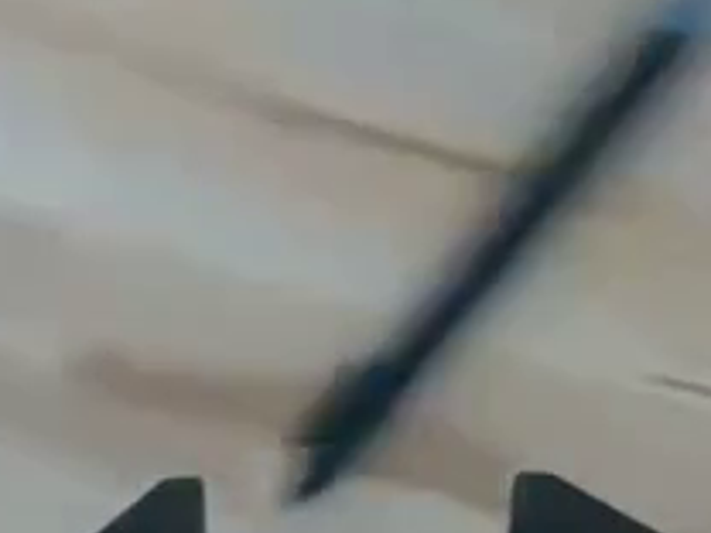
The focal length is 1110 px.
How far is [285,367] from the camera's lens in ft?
0.808

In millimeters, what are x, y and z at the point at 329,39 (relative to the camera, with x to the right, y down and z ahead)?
(-5, -41, 205)

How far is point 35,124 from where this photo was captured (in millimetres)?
230

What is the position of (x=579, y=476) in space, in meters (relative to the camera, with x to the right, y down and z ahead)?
(0.048, 0.046, 0.242)

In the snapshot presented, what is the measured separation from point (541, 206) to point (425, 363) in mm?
44

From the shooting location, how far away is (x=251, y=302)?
0.787 feet

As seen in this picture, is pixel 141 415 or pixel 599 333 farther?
pixel 141 415

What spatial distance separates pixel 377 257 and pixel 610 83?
0.187 ft

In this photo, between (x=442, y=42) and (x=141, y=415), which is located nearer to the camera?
(x=442, y=42)

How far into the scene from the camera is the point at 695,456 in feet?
0.761

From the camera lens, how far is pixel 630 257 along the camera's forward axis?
21.3 centimetres

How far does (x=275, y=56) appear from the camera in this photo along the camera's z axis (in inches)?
8.25

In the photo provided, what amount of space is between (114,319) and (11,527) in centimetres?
8.7

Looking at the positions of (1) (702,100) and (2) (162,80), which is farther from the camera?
(2) (162,80)

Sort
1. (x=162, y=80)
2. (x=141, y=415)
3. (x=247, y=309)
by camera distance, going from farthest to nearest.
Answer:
(x=141, y=415) → (x=247, y=309) → (x=162, y=80)

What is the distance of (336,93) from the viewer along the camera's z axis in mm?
210

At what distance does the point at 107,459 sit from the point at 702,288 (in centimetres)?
14.9

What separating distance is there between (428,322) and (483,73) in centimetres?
5.4

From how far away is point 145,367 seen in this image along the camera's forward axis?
257 millimetres

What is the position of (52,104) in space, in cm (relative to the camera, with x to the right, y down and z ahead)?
(-6.2, -3.3, 22.6)

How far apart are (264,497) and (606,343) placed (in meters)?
0.094

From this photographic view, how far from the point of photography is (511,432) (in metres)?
0.240

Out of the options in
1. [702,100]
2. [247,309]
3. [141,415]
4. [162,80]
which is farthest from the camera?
[141,415]
